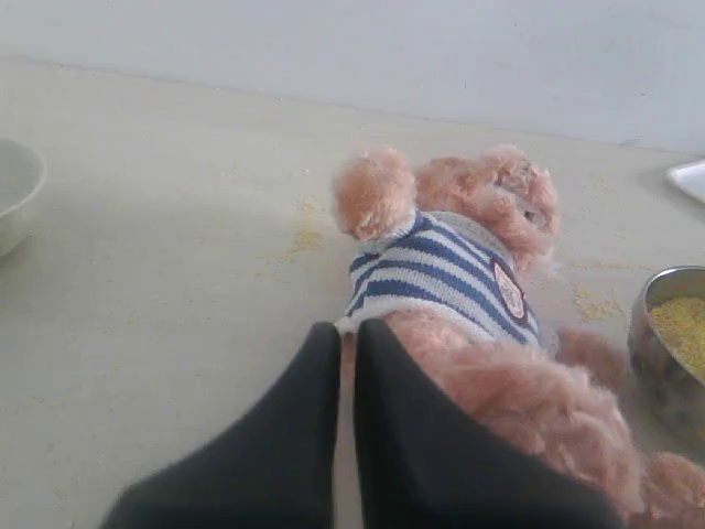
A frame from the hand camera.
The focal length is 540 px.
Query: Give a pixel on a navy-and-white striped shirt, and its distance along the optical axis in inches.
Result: (441, 270), 10.1 in
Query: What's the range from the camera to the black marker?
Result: not found
